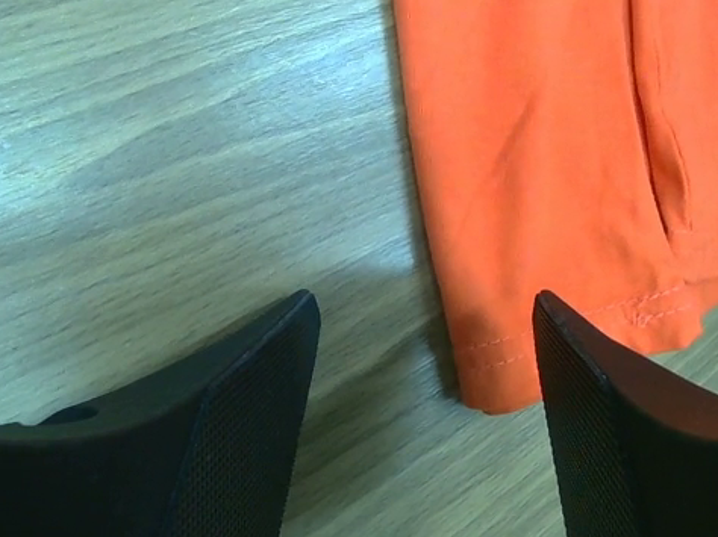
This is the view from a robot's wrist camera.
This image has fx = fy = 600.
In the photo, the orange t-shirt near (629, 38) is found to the right of the gripper.
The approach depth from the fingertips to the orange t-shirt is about four inches.
